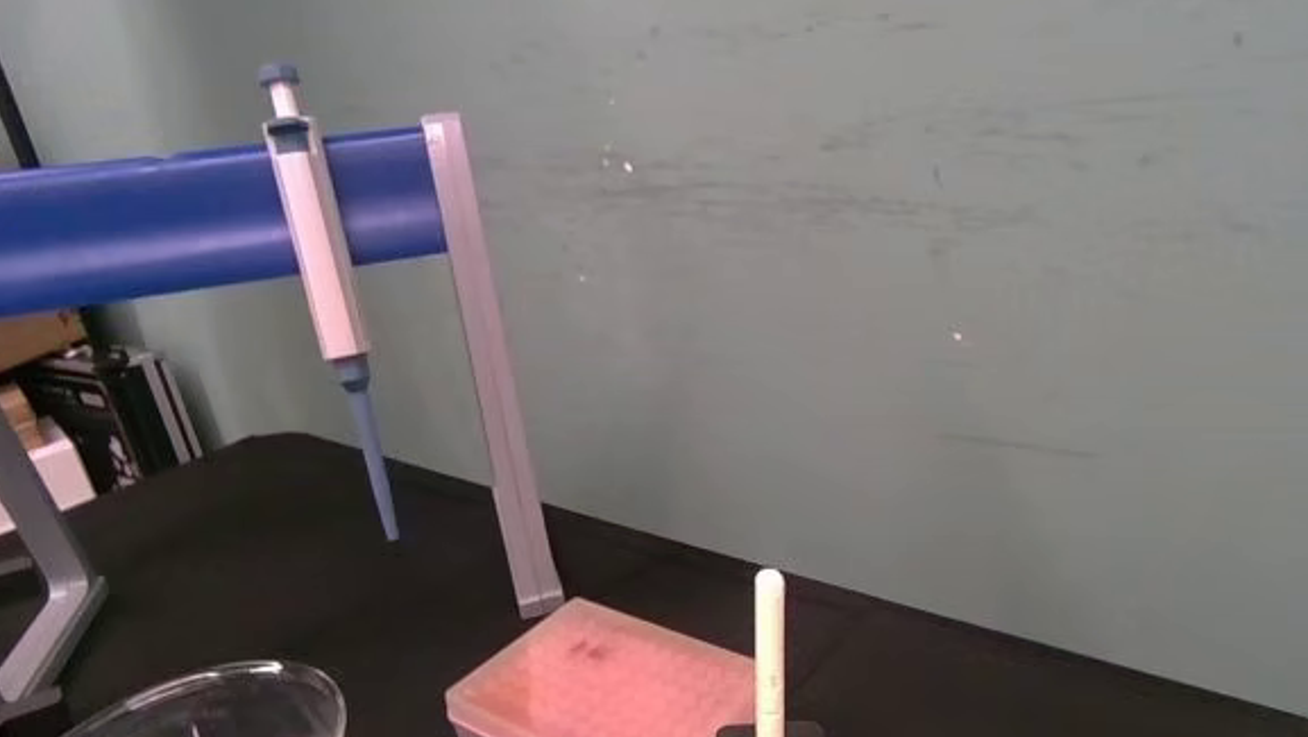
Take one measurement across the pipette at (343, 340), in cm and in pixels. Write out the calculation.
Physical span ≈ 24.7 cm
Opposite edges: (274, 63), (393, 541)
Apparent span = √((393 − 274)² + (541 − 63)²) = 493 px
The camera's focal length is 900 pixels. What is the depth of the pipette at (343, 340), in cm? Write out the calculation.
Depth = focal length × physical span ÷ apparent span = 900 × 24.7 ÷ 493 = 45.1 cm
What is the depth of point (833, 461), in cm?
83.3
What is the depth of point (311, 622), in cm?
53.3
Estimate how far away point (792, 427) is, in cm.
84.7
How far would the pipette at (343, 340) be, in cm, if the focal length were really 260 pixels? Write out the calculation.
Depth = focal length × physical span ÷ apparent span = 260 × 24.7 ÷ 493 = 13.0 cm
